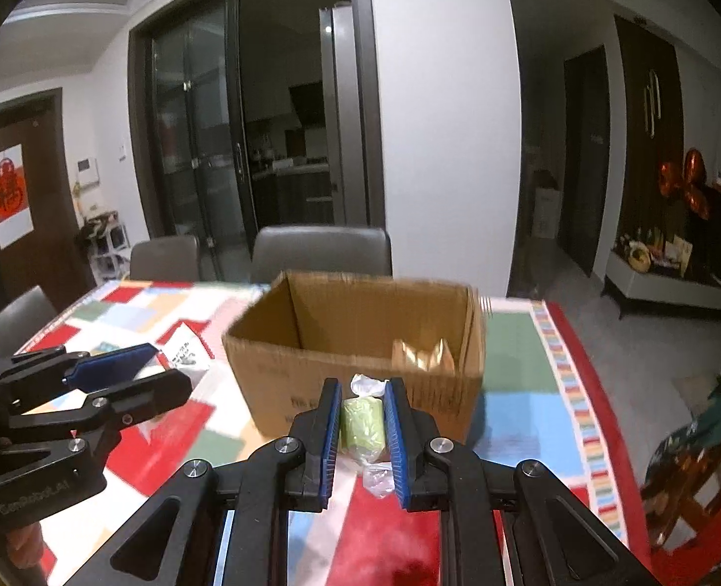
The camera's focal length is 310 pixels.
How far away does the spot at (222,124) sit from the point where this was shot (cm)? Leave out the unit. 135
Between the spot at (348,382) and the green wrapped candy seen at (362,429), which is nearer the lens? green wrapped candy seen at (362,429)
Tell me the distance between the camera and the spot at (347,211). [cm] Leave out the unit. 159
